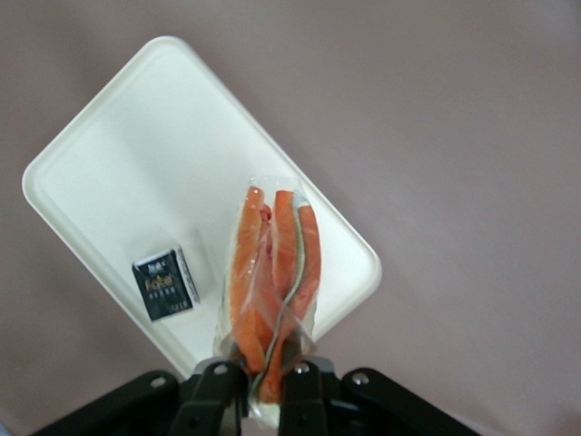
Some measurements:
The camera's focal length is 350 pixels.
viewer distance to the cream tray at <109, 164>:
42.3 cm
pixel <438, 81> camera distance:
39.2 cm
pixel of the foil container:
not in the image
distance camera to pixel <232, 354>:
12.2 cm
